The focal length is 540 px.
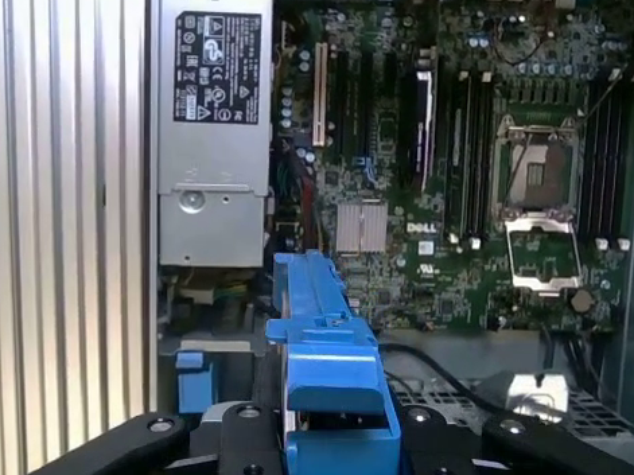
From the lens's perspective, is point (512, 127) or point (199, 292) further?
point (512, 127)

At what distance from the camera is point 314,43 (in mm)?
457

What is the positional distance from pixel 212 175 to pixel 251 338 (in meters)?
0.117

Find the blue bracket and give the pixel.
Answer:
(330, 388)

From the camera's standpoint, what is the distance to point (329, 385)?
0.355ft

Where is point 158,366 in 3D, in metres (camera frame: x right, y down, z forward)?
(-0.102, 0.083, 0.339)

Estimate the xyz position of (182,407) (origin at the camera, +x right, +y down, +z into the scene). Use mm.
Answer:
(-88, 111, 346)

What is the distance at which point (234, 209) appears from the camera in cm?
32.4

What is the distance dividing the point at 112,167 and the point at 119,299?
0.126 metres

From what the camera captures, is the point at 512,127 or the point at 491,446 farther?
the point at 512,127

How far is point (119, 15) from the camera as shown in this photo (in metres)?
0.465

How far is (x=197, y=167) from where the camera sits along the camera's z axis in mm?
318

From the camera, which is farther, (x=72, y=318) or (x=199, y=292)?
(x=72, y=318)

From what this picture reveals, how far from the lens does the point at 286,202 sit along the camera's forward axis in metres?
0.458

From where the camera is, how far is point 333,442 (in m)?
0.106

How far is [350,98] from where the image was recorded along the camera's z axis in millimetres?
467

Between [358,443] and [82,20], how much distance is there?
480 millimetres

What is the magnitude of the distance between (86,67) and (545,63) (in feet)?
1.356
